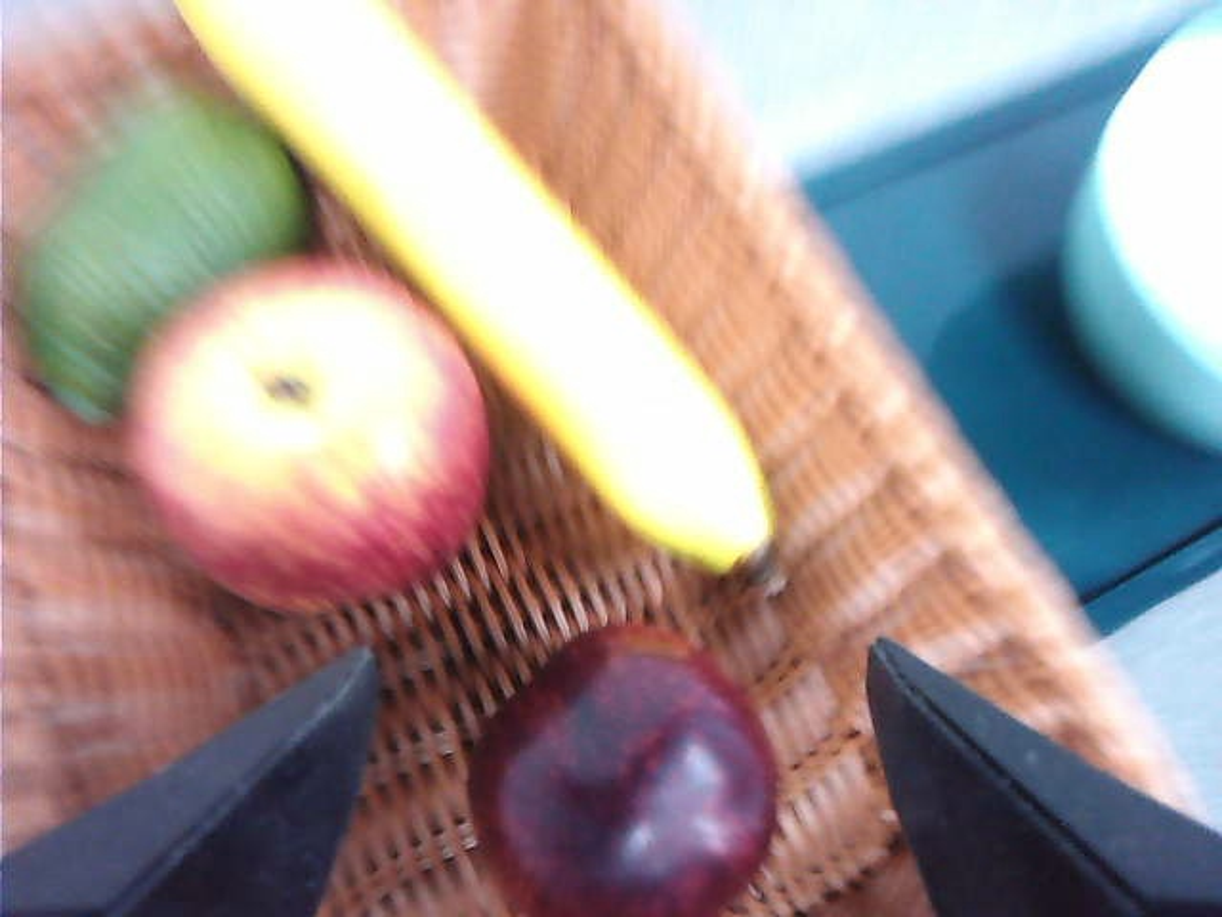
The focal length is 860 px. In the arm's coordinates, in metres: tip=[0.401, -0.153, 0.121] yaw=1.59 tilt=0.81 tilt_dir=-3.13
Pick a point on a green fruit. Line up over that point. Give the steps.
Green fruit: at (193, 195)
Where the gripper would land: (629, 710)
Error right in the picture ≈ -0.098 m
Error up in the picture ≈ 0.114 m
Picture right, in the arm's axes = (cos(yaw), sin(yaw)) = (cos(1.59), sin(1.59)) = (-0.019, 1.000)
Picture up, in the arm's axes = (-sin(yaw), cos(yaw)) = (-1.000, -0.019)
Move = error right × picture right + error up × picture up = -0.098 × (-0.019, 1.000) + 0.114 × (-1.000, -0.019) = (-0.112, -0.100) m
New position = tip + move = (0.401, -0.153) + (-0.112, -0.100) = (0.289, -0.253) m
Distance to move = √((-0.112)² + (-0.100)²) = 0.150 m
Already lined up (within 0.02 m)? 0.150 ≥ 0.02, so no
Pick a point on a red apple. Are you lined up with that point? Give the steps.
Red apple: at (308, 425)
Where the gripper would land: (629, 710)
Error right in the picture ≈ -0.060 m
Error up in the picture ≈ 0.050 m
Picture right, in the arm's axes = (cos(yaw), sin(yaw)) = (cos(1.59), sin(1.59)) = (-0.019, 1.000)
Picture up, in the arm's axes = (-sin(yaw), cos(yaw)) = (-1.000, -0.019)
Move = error right × picture right + error up × picture up = -0.060 × (-0.019, 1.000) + 0.050 × (-1.000, -0.019) = (-0.049, -0.061) m
New position = tip + move = (0.401, -0.153) + (-0.049, -0.061) = (0.352, -0.214) m
Distance to move = √((-0.049)² + (-0.061)²) = 0.078 m
Lined up (within 0.02 m)? 0.078 ≥ 0.02, so no
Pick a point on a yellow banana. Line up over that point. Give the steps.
Yellow banana: at (337, 71)
Where the gripper would land: (629, 710)
Error right in the picture ≈ -0.065 m
Error up in the picture ≈ 0.137 m
Picture right, in the arm's axes = (cos(yaw), sin(yaw)) = (cos(1.59), sin(1.59)) = (-0.019, 1.000)
Picture up, in the arm's axes = (-sin(yaw), cos(yaw)) = (-1.000, -0.019)
Move = error right × picture right + error up × picture up = -0.065 × (-0.019, 1.000) + 0.137 × (-1.000, -0.019) = (-0.136, -0.068) m
New position = tip + move = (0.401, -0.153) + (-0.136, -0.068) = (0.265, -0.221) m
Distance to move = √((-0.136)² + (-0.068)²) = 0.152 m
Already lined up (within 0.02 m)? 0.152 ≥ 0.02, so no
